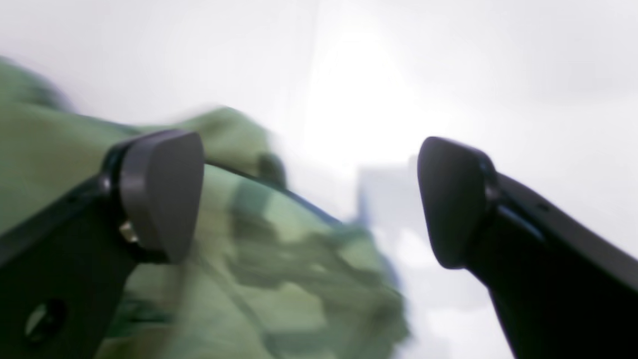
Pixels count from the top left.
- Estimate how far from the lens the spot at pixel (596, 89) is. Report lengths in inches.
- 7 in
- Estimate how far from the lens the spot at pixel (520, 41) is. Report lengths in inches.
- 7 in
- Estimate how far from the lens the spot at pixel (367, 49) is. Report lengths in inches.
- 7 in
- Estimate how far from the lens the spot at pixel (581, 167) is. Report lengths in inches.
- 7 in
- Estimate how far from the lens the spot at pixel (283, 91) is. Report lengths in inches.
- 7 in
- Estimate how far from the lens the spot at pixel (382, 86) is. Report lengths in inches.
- 7 in
